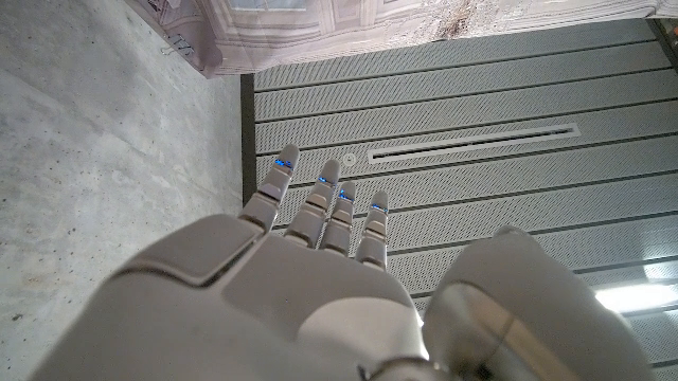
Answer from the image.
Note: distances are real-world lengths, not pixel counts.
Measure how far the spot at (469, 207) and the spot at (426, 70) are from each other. roughly 0.84 m
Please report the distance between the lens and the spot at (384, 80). roughly 1.47 m
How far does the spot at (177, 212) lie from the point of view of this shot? roughly 0.77 m
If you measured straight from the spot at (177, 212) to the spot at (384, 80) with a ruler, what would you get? roughly 1.29 m
